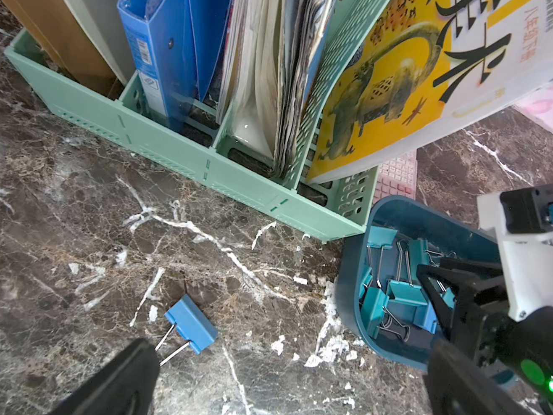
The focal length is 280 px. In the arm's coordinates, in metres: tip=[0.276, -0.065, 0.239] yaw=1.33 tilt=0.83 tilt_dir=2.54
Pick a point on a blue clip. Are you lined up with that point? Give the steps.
Blue clip: at (196, 329)
Spot straight below the gripper: (212, 308)
Gap right in the image ≈ -0.015 m
Gap up in the image ≈ -0.017 m
Image right, in the arm's axes = (cos(yaw), sin(yaw)) = (cos(1.33), sin(1.33)) = (0.238, 0.971)
Image up, in the arm's axes = (-sin(yaw), cos(yaw)) = (-0.971, 0.238)
Move = gap right * image right + gap up * image up = -0.015 * (0.238, 0.971) + (-0.017) * (-0.971, 0.238) = (0.013, -0.019) m
Goal = tip + move = (0.276, -0.065) + (0.013, -0.019) = (0.289, -0.084) m
Distance to move = sqrt(0.013^2 + (-0.019)^2) = 0.023 m
Lined up (within 0.02 m)? 0.023 >= 0.02, so no
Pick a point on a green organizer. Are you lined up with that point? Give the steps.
Green organizer: at (325, 210)
Spot straight below the gripper: (212, 308)
Gap right in the image ≈ 0.088 m
Gap up in the image ≈ 0.085 m
Image right, in the arm's axes = (cos(yaw), sin(yaw)) = (cos(1.33), sin(1.33)) = (0.238, 0.971)
Image up, in the arm's axes = (-sin(yaw), cos(yaw)) = (-0.971, 0.238)
Move = gap right * image right + gap up * image up = 0.088 * (0.238, 0.971) + 0.085 * (-0.971, 0.238) = (-0.062, 0.106) m
Goal = tip + move = (0.276, -0.065) + (-0.062, 0.106) = (0.214, 0.041) m
Distance to move = sqrt((-0.062)^2 + 0.106^2) = 0.123 m
Lined up (within 0.02 m)? 0.123 >= 0.02, so no
